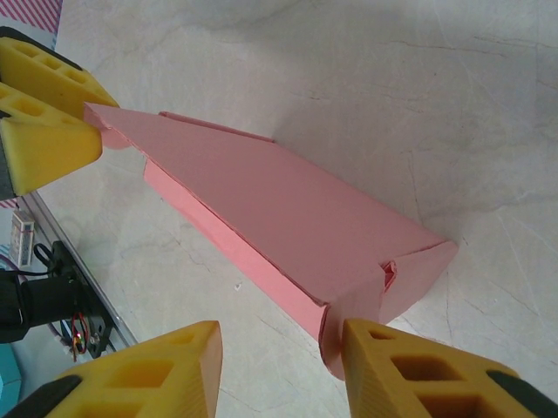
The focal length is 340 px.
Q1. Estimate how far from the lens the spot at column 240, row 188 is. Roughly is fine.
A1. The distance between the lens and the spot at column 240, row 188 is 13 cm.

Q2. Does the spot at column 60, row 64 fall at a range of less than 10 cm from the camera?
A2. no

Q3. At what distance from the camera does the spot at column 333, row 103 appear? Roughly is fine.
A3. The spot at column 333, row 103 sits 24 cm from the camera.

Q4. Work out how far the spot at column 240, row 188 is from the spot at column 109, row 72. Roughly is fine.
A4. As the crow flies, the spot at column 240, row 188 to the spot at column 109, row 72 is 40 cm.

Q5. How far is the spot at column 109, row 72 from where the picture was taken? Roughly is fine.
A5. The estimated depth of the spot at column 109, row 72 from the camera is 43 cm.

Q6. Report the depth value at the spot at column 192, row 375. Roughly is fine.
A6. The depth of the spot at column 192, row 375 is 7 cm.

